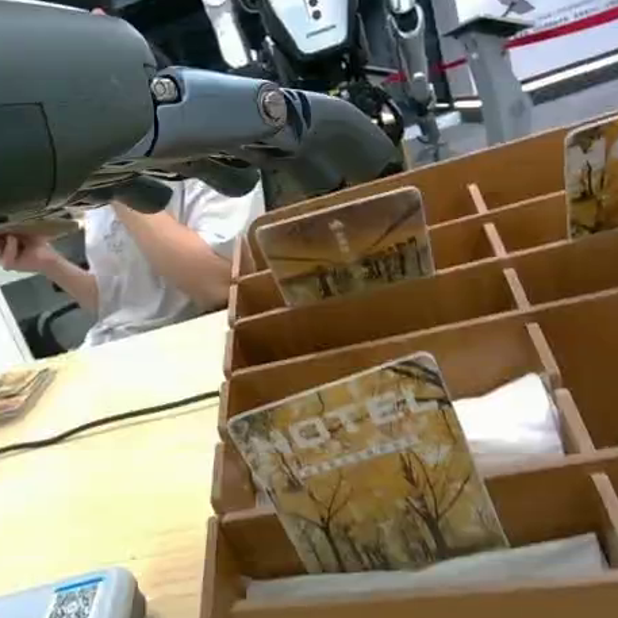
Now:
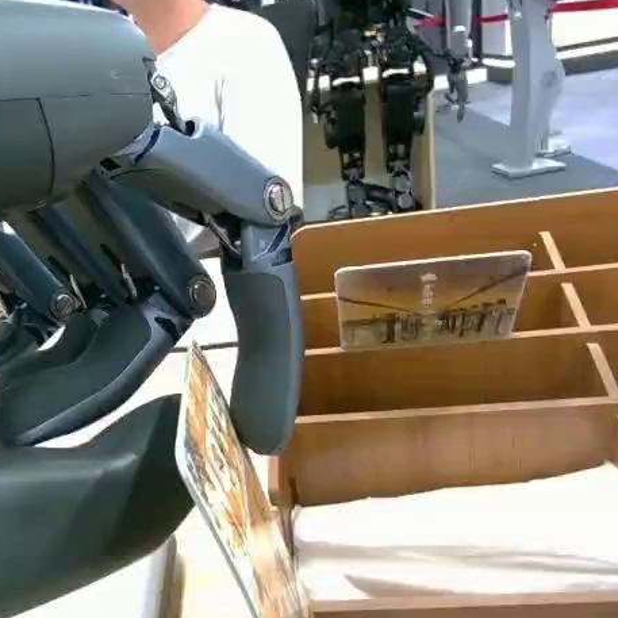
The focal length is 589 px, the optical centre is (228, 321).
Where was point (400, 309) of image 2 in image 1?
[325, 260]
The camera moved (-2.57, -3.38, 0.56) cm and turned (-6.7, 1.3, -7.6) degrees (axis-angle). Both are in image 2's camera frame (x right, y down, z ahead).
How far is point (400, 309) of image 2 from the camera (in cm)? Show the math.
Same point in image 1: (325, 260)
Lens distortion: small
Without the rotation = (325, 260) rotated by (6.7, -1.3, 7.6) degrees = (325, 203)
Disparity in y = 203 - 309 = -106 px
Pixels from centre = 203 - 321 = -118 px
Depth = (focal length × move down - pixels from centre × move ahead) / disparity = (589 × (-3.38) - (-118) × 0.56) / (-106) = (-1990.82 - (-66.08)) / (-106) = -1924.74 / (-106) = 18.2 cm
